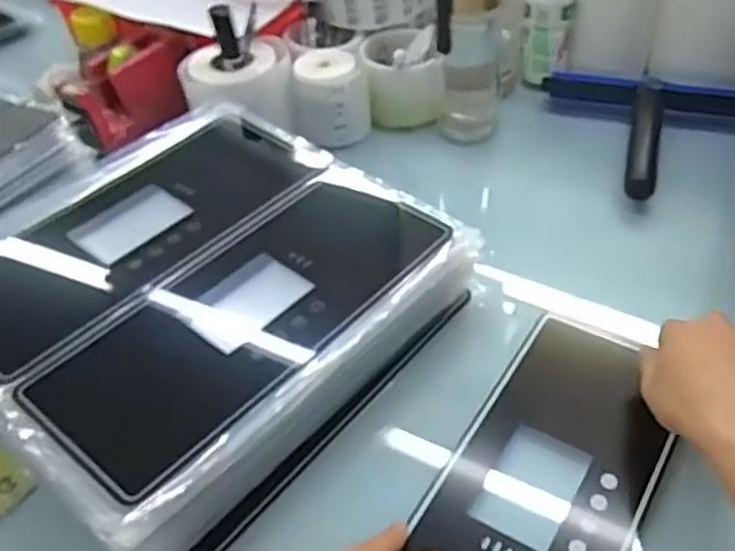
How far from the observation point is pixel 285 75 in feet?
2.407

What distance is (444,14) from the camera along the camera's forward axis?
2.155 ft

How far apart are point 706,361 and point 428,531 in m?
0.203

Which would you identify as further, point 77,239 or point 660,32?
point 660,32

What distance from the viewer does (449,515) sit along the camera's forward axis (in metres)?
0.464

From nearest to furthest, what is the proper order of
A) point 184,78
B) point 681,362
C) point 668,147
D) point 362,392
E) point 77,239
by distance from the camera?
point 681,362 < point 362,392 < point 77,239 < point 184,78 < point 668,147

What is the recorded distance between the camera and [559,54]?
0.786 metres

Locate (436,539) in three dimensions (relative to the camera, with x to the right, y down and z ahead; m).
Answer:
(0.044, 0.166, 0.454)

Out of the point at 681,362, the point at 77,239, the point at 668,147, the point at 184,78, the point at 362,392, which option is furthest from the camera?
the point at 668,147

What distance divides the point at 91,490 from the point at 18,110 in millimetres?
480

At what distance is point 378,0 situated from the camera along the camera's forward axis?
0.755 metres

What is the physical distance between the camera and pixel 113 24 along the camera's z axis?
2.682 ft

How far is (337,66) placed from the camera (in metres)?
0.737

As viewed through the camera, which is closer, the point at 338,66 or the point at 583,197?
the point at 338,66

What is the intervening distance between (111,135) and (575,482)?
562 mm

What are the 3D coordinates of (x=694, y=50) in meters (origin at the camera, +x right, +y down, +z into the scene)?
(0.357, -0.245, 0.774)

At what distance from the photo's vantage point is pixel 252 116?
2.337ft

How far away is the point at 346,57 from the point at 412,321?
0.337 metres

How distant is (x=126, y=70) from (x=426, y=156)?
31.1 cm

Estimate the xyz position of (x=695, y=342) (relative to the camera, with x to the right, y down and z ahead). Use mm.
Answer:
(211, 43, 449)

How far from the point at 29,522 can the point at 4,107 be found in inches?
17.07

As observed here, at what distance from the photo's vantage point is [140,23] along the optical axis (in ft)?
2.740

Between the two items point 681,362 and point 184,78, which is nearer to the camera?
point 681,362
